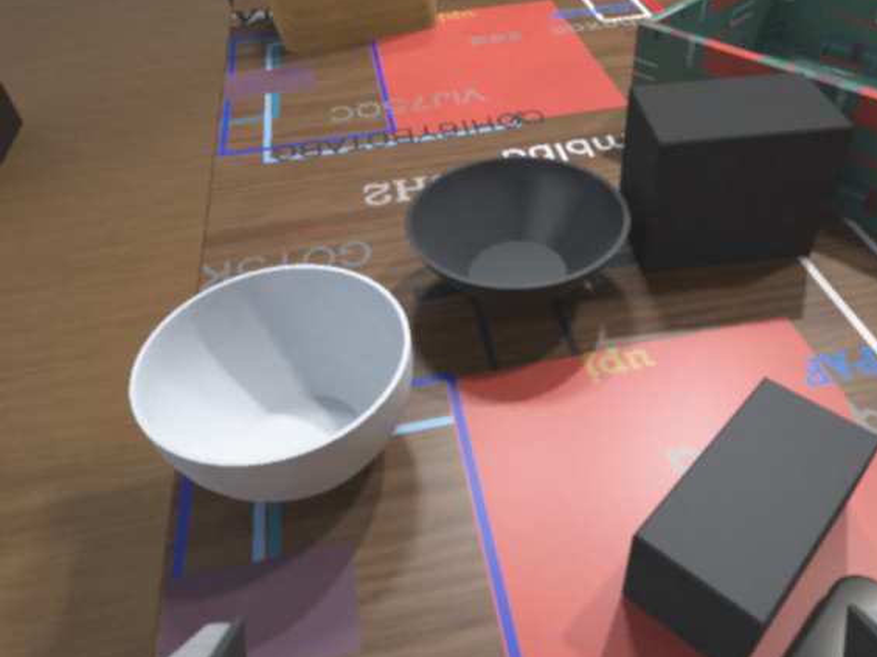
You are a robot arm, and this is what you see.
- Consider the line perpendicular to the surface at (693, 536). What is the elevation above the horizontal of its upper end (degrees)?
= 90
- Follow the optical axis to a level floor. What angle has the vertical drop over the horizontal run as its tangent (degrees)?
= 44
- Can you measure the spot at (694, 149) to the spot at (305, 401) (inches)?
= 7
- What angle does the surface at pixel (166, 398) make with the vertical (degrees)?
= 15
